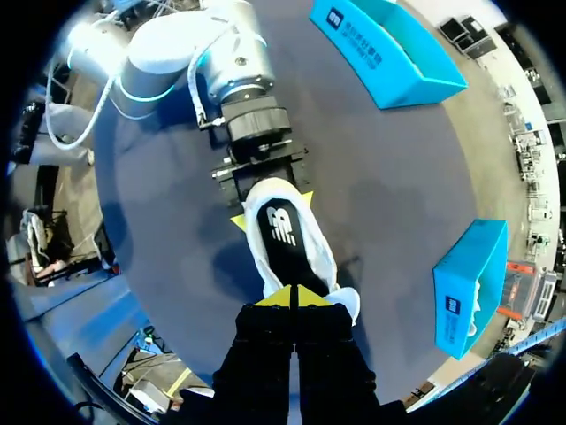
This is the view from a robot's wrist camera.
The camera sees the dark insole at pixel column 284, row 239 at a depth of 26.2 cm.
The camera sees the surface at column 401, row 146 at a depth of 34.2 cm.
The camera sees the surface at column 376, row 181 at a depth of 33.1 cm.
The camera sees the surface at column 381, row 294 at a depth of 34.3 cm.
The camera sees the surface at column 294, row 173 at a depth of 25.7 cm.
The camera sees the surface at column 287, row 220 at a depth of 25.8 cm.
